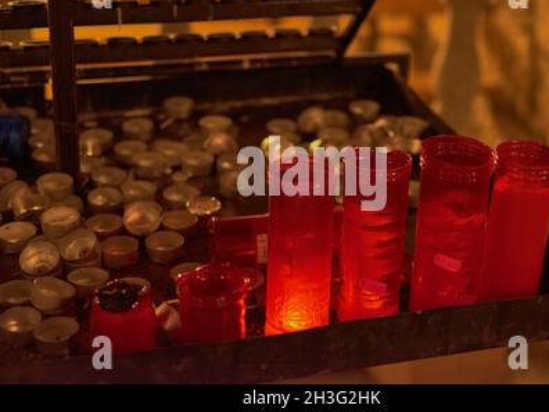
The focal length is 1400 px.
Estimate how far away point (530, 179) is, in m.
1.34
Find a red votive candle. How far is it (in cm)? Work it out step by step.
Pixel: (451, 221)
Edge pixels: (440, 307), (460, 136)
Size in pixels = √((460 − 440)² + (307 − 136)²) = 172 px
Actual size ≈ 16.5 cm
Depth = focal length × actual size / size in pixels = 1400 × 16.5 / 172 = 134.3 cm
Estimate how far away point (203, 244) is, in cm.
152.7
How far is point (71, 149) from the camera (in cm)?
154.7
